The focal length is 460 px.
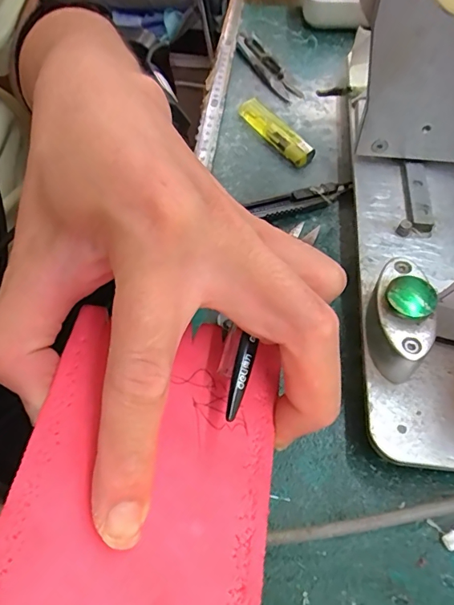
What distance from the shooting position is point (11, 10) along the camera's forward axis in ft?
0.932

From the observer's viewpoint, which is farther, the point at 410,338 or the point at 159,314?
the point at 410,338

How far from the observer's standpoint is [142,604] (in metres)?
0.127

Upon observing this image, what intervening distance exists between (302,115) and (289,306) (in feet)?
0.946

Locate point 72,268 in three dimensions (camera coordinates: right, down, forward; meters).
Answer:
(-0.052, -0.011, 0.154)

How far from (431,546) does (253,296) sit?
15.0 centimetres

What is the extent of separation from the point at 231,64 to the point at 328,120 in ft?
0.376

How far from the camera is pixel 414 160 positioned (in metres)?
0.301

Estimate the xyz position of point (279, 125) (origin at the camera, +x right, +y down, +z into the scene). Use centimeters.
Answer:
(4.1, -13.9, 35.8)

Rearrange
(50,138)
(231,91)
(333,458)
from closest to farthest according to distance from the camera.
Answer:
1. (50,138)
2. (333,458)
3. (231,91)

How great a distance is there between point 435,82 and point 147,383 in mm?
239

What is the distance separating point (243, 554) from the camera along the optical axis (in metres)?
0.135

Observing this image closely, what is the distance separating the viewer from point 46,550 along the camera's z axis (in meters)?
0.133

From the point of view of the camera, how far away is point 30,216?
159 millimetres

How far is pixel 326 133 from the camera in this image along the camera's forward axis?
0.365 metres

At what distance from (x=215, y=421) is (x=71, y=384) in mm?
53

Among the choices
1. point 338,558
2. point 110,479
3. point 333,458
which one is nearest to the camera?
point 110,479

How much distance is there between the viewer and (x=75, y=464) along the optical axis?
14.8 centimetres

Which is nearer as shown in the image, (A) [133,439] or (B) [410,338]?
(A) [133,439]

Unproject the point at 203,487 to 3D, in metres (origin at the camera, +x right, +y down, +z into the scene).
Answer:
(-0.007, 0.058, 0.144)

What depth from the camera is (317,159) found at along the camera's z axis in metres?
0.348

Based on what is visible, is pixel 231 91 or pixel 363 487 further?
pixel 231 91

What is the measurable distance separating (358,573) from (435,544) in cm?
3.8
